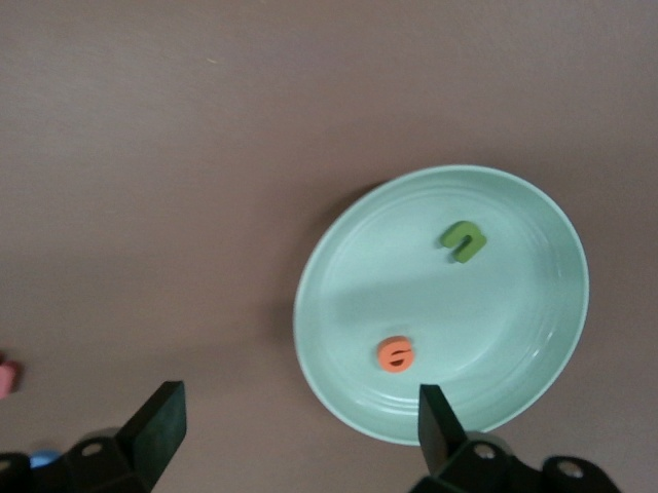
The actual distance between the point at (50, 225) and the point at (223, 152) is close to 11.9 cm.
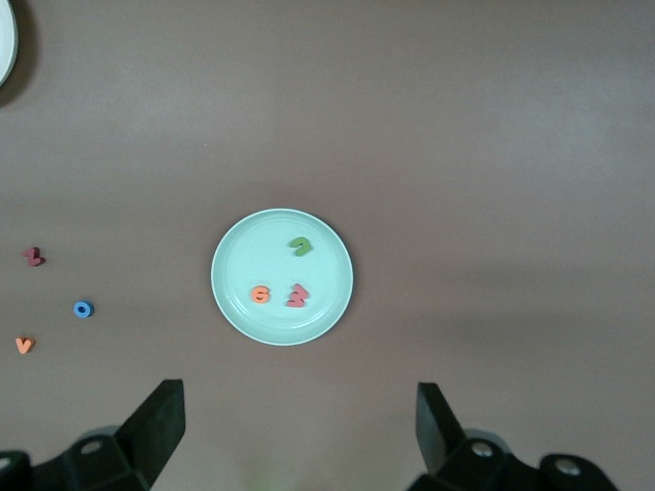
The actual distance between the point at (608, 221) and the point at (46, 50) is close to 80.6 cm.
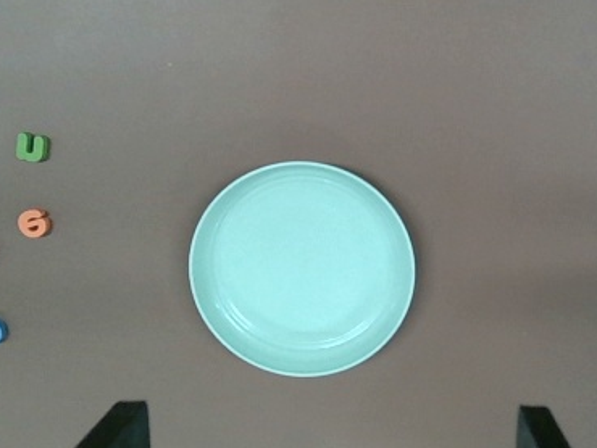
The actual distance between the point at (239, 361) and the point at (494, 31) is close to 38.3 cm.
